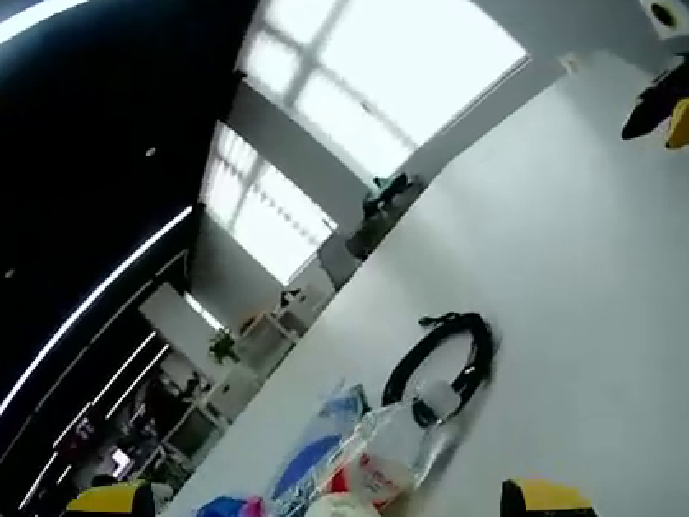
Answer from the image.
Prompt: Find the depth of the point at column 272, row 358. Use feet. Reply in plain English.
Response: About 9.6 feet.

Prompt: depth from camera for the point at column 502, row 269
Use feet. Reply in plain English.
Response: 1.3 feet.

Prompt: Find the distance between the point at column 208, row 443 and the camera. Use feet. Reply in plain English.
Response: The camera is 7.9 feet from the point at column 208, row 443.

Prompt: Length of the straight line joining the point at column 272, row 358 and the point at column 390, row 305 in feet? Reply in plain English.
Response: roughly 8.3 feet

